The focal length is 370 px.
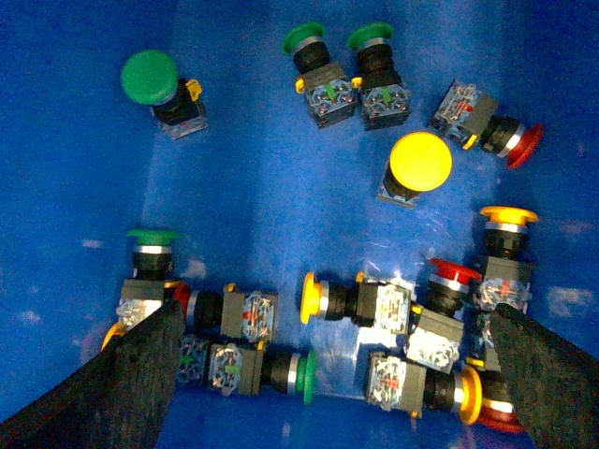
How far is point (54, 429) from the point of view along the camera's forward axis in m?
0.058

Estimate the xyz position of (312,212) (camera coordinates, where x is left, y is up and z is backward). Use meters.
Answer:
(-0.010, 0.014, -0.299)

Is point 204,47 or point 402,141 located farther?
point 204,47

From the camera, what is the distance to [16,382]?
0.649ft

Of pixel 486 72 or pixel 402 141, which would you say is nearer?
pixel 402 141

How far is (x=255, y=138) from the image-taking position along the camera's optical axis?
1.018ft

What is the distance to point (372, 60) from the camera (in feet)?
0.926

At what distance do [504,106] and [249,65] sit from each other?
0.213 metres

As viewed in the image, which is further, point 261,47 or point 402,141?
point 261,47

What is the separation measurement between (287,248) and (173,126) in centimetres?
13.1

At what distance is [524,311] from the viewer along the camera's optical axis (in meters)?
0.256

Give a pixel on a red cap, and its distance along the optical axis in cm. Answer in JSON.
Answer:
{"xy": [526, 144], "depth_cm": 26.8}

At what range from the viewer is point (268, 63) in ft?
1.049

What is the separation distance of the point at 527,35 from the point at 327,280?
249mm

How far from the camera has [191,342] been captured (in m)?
0.266

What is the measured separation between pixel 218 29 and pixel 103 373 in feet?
1.075

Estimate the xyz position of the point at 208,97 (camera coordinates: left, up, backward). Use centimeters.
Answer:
(7.8, 11.3, -31.8)

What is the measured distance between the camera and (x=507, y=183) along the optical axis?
0.290 meters
